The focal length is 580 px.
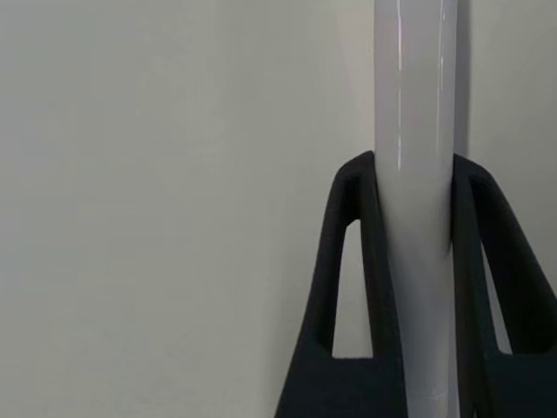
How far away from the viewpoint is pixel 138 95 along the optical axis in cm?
16.7

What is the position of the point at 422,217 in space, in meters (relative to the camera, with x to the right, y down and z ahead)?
(0.030, 0.002, 0.119)

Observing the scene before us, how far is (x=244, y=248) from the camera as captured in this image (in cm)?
15.6

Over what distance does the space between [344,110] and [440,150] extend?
0.121 feet

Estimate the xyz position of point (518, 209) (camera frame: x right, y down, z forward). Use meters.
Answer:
(0.058, 0.000, 0.132)

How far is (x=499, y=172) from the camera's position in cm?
13.4

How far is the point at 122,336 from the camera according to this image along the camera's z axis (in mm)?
168

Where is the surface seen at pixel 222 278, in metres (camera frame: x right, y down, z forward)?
(-0.014, 0.018, 0.158)

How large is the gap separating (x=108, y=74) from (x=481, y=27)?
0.338 ft

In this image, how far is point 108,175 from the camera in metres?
0.170

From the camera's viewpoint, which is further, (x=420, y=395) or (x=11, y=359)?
(x=11, y=359)

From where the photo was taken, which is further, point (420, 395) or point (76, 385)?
point (76, 385)

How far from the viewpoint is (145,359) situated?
0.542 feet

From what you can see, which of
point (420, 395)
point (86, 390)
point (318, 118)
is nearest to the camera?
point (420, 395)

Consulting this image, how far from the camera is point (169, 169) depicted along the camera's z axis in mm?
164

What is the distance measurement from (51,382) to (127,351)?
25 millimetres

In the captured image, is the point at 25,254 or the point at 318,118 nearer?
the point at 318,118

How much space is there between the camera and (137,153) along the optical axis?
0.167 meters

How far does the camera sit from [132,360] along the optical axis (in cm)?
16.7

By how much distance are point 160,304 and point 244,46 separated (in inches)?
2.87

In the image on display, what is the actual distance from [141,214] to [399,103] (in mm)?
82

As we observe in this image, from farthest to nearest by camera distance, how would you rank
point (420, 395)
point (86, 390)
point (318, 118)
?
point (86, 390), point (318, 118), point (420, 395)

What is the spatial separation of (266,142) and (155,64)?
39 mm
